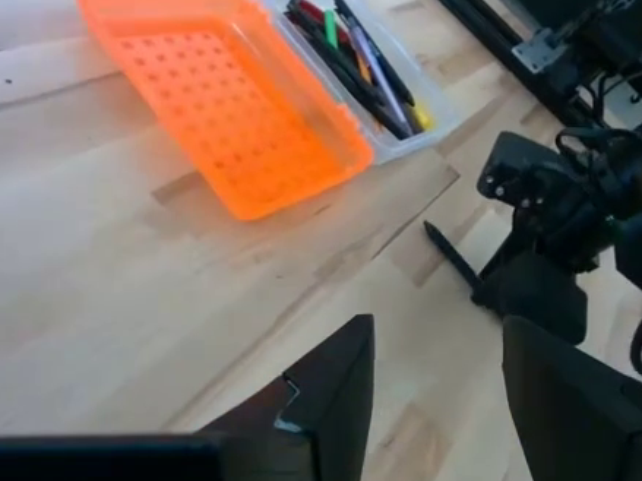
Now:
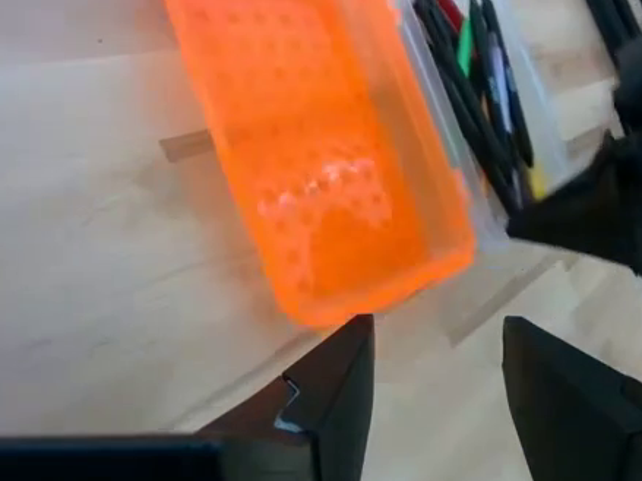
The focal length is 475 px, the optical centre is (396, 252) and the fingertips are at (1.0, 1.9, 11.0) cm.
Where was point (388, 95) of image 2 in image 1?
[277, 71]
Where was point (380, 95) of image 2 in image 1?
[271, 73]
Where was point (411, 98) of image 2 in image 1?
[294, 67]
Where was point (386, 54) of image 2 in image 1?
[268, 44]
